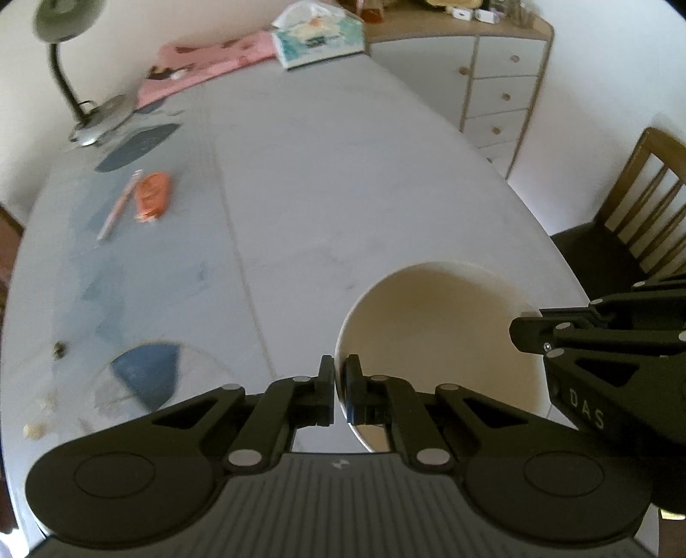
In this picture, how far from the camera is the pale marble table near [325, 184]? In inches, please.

13.7

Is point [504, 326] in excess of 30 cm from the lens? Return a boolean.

False

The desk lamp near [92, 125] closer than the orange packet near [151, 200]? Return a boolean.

False

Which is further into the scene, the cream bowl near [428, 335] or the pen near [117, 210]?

pen

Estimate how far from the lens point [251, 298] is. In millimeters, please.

293

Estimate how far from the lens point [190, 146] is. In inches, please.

16.6

